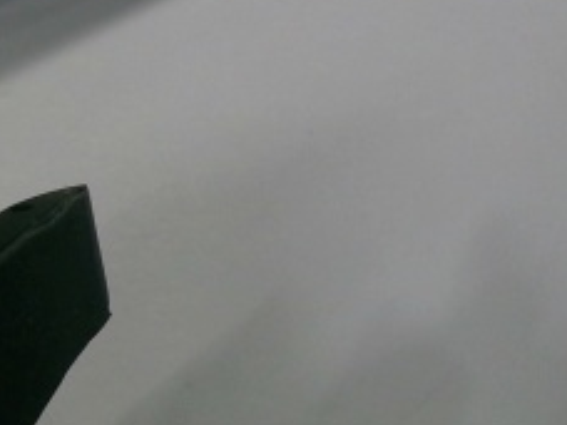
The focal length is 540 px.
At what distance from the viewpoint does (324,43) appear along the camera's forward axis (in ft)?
0.606

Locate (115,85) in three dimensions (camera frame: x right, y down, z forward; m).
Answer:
(-0.054, -0.041, 0.179)

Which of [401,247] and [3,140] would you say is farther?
[3,140]

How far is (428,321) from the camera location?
12.6 cm

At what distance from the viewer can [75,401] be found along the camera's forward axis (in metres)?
0.122

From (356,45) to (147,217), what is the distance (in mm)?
91

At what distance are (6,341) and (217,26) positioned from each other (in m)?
0.147

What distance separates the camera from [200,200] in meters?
0.151

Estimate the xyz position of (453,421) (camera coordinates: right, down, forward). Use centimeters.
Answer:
(3.7, 4.5, 11.3)

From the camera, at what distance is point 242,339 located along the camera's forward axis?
0.417 feet

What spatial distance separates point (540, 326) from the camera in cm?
12.3

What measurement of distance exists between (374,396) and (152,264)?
64 mm

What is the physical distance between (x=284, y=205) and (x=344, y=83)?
51 mm

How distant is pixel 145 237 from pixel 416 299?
72 mm

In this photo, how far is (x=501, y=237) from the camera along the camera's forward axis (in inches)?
5.40

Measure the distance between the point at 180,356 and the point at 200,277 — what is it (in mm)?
21

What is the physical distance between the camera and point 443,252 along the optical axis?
13.6 cm

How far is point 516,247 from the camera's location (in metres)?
0.135

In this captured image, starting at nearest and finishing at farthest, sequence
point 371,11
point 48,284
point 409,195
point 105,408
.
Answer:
point 48,284
point 105,408
point 409,195
point 371,11

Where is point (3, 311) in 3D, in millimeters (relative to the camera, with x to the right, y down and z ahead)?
(-36, 13, 72)

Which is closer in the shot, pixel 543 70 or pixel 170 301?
pixel 170 301

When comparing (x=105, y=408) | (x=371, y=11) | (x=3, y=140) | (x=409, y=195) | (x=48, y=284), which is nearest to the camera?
(x=48, y=284)

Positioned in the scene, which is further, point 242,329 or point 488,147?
point 488,147
